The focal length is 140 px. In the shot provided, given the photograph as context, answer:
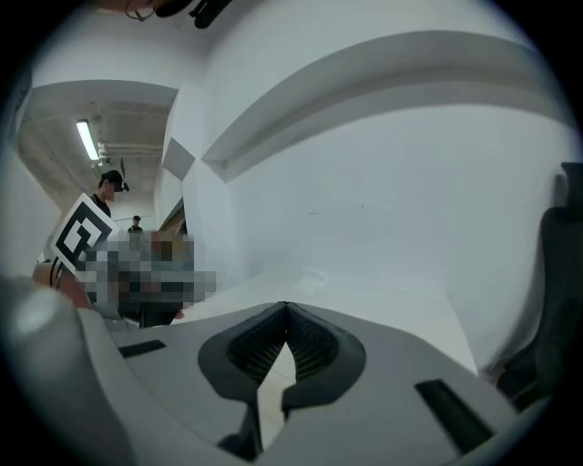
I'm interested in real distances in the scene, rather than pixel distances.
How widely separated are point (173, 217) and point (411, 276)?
117.03 inches

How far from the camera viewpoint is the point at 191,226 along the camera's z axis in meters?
0.818

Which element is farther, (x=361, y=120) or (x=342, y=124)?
(x=342, y=124)

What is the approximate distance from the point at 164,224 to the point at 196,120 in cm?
289.8

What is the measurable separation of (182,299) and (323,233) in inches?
17.56

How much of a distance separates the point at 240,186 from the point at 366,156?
2.116 ft

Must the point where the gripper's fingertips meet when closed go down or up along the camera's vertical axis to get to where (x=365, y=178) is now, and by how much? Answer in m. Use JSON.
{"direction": "up", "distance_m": 0.220}

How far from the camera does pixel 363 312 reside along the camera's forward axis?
1.050 feet

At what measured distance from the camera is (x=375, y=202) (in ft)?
1.218

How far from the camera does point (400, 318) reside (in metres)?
0.257

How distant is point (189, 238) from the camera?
0.898 meters

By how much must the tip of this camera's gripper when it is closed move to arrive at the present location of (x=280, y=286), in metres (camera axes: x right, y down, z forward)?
(-0.037, 0.169, 0.447)

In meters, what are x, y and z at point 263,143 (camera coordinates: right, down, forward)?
(-0.128, -0.429, 0.581)

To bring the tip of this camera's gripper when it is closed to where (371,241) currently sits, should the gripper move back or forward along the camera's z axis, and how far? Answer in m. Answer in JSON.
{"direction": "forward", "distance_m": 0.291}

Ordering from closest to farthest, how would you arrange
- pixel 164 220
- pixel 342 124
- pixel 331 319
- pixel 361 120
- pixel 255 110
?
pixel 331 319 < pixel 361 120 < pixel 342 124 < pixel 255 110 < pixel 164 220

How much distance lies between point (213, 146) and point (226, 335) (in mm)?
828

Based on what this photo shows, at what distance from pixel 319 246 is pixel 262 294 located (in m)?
0.287

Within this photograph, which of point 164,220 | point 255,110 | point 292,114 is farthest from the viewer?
point 164,220

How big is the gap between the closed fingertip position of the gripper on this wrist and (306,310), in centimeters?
2.3

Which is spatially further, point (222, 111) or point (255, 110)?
point (222, 111)

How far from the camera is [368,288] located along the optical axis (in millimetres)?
417

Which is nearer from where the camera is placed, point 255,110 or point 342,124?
point 342,124

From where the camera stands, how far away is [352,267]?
0.443 m

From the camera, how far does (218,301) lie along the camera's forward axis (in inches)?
18.08

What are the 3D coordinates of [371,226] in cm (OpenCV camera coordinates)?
(24.9, -2.2, 39.0)

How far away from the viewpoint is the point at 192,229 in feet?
2.684

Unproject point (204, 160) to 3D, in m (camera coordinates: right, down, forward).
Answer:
(-0.524, -0.443, 0.701)
